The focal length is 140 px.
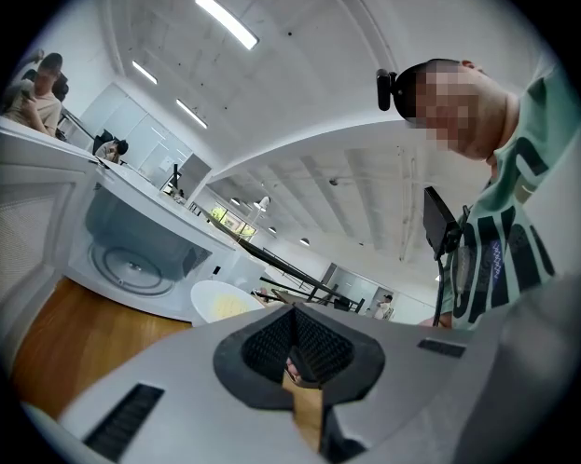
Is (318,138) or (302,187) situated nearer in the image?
(318,138)

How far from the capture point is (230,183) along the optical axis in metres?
6.47

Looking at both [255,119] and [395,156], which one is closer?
[395,156]

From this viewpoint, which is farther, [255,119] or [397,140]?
[255,119]

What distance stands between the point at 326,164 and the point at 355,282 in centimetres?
514.4

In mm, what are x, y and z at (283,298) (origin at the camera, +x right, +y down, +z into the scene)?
(-69, 621, 1234)

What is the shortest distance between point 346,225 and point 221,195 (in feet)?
19.55

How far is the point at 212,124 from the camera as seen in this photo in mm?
3788

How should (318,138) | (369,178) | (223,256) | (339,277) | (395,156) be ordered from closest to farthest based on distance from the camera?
1. (223,256)
2. (318,138)
3. (395,156)
4. (369,178)
5. (339,277)

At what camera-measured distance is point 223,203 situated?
648.1cm

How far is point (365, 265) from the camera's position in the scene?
5663mm

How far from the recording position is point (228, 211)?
6.65 meters

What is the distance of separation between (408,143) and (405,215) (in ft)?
9.56

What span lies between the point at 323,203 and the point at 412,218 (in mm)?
3133

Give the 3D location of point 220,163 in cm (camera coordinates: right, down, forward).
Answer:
(-252.1, -248.5, 449.9)

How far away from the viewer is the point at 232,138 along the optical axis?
4.15 meters

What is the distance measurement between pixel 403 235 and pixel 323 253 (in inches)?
149.97

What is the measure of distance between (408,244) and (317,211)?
3734 millimetres

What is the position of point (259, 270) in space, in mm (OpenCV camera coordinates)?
(-82, 103, 362)

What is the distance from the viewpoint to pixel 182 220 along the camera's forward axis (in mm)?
237

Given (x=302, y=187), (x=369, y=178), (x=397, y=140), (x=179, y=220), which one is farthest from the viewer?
(x=302, y=187)

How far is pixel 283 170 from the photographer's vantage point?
468.3 cm

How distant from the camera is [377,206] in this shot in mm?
3613
